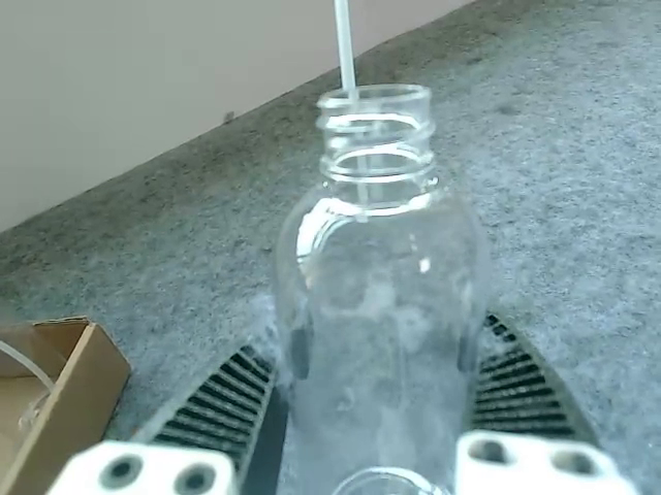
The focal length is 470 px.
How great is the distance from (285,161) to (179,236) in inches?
4.35

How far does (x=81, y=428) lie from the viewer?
0.213 metres

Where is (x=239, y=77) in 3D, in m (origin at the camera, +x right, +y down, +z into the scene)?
(-0.091, -0.168, 0.467)

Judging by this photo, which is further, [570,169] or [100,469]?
[570,169]

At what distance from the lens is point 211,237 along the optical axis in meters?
0.338

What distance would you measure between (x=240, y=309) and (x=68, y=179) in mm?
245

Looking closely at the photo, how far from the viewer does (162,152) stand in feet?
1.489

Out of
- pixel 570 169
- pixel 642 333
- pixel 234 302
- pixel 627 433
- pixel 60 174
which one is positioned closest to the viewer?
pixel 627 433

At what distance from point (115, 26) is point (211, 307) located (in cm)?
26.1

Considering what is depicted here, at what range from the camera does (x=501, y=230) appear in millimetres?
284

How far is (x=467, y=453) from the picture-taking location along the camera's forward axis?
2.94 inches

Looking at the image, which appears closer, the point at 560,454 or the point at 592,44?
the point at 560,454

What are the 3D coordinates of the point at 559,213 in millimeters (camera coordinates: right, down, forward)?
(139, -19, 285)

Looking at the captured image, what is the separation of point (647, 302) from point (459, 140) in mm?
185

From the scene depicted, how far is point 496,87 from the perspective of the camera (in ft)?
1.375

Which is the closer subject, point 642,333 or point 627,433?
point 627,433

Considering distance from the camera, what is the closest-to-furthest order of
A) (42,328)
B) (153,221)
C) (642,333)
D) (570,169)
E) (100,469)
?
1. (100,469)
2. (642,333)
3. (42,328)
4. (570,169)
5. (153,221)

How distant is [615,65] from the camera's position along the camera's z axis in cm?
40.6

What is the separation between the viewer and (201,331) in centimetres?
27.2

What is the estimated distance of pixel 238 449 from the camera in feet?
0.283

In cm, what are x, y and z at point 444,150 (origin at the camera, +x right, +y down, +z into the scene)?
(8.8, -7.4, 36.1)

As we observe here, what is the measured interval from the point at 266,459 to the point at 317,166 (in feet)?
0.995

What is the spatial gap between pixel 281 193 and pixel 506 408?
291 mm
